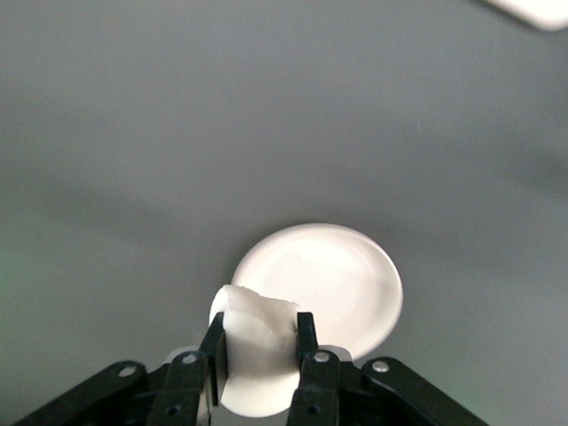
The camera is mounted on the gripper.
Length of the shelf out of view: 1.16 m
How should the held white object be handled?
Gently, without squeezing hard.
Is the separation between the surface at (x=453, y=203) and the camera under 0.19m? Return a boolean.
False
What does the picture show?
A black gripper holds a soft-looking white object above a grey surface, next to a round white plate or disc.
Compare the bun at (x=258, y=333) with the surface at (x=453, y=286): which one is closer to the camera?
The bun at (x=258, y=333).
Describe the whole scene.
Two black gripper fingers with visible screws reach in from the bottom and hold a pale, rounded object with an uneven top edge. Behind it, a round white dish-like item sits on a plain grey surface. Part of another white object shows in the top right corner.
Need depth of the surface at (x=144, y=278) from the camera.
0.428m.
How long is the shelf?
1.16 m
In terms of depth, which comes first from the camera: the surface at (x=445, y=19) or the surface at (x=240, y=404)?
The surface at (x=240, y=404).
